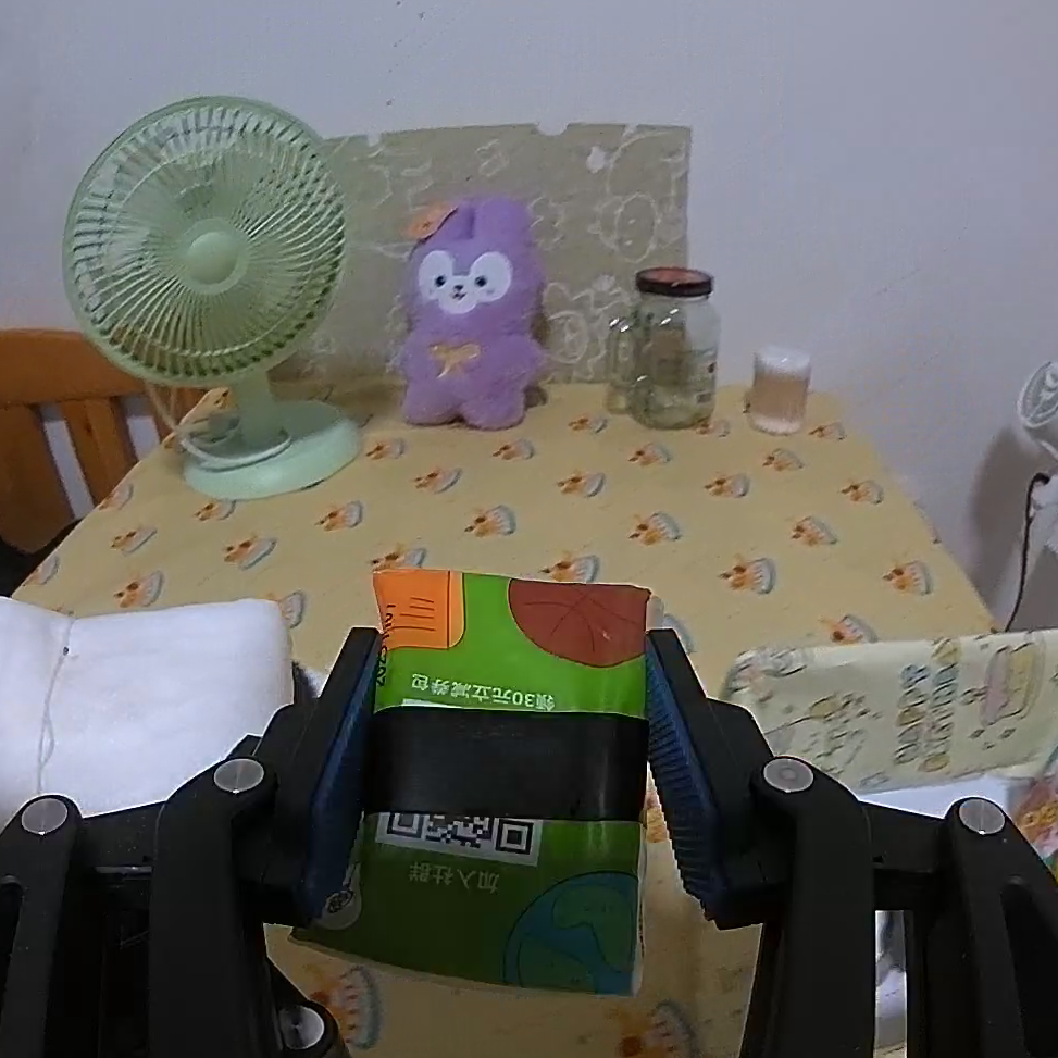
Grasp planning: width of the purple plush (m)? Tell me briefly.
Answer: 0.122 meters or so.
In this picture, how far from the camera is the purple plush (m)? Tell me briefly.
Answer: Its depth is about 0.602 meters.
